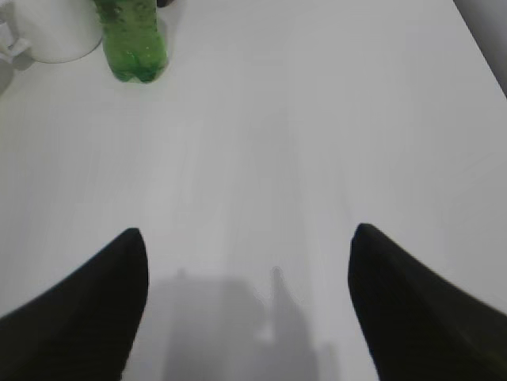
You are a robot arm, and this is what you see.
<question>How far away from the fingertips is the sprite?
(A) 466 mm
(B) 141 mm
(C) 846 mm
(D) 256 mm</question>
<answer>D</answer>
